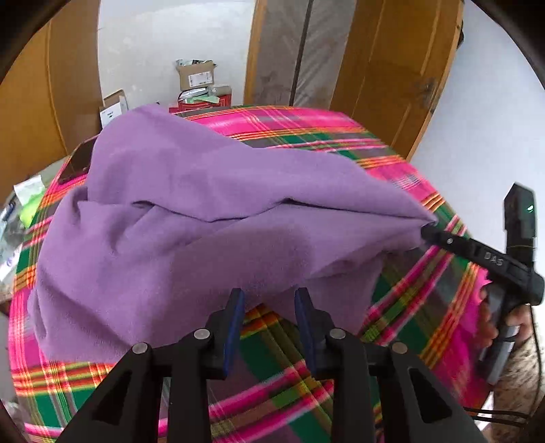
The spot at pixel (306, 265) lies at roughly 14.4 centimeters from the camera.
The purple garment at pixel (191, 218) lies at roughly 16.3 centimeters from the camera.
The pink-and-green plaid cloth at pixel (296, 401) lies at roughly 11.9 centimeters from the camera.
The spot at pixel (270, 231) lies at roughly 15.3 centimeters from the camera.
